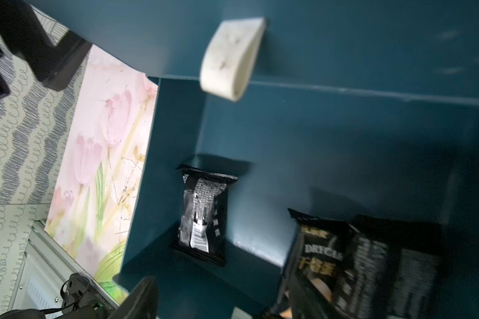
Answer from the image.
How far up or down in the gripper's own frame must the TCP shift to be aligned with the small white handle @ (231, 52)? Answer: The gripper should go 8.9 centimetres up.
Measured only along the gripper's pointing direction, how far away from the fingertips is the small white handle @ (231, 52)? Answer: 0.7 centimetres in the pointing direction.
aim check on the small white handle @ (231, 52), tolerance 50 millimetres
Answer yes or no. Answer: no
